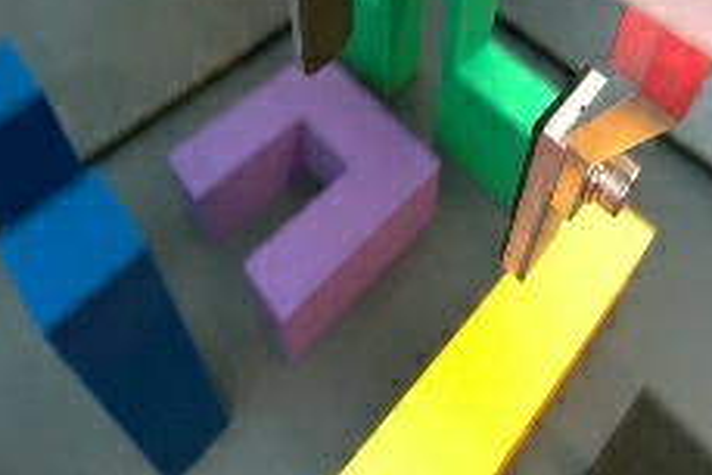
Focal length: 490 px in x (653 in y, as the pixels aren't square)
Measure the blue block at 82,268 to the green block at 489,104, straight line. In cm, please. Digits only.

19.0

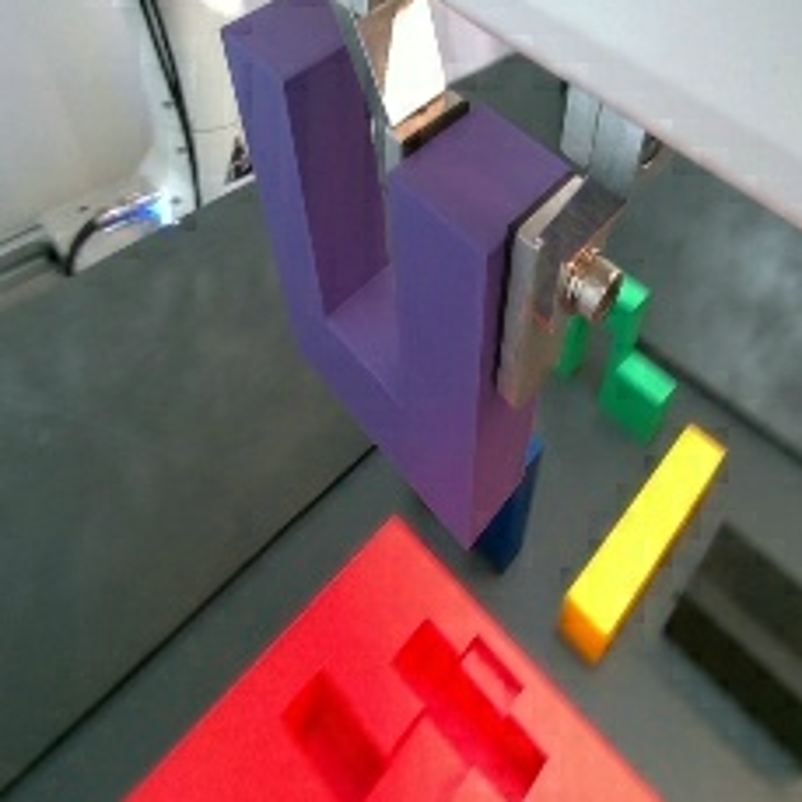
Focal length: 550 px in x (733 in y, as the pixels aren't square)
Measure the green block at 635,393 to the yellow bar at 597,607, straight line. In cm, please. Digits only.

19.5

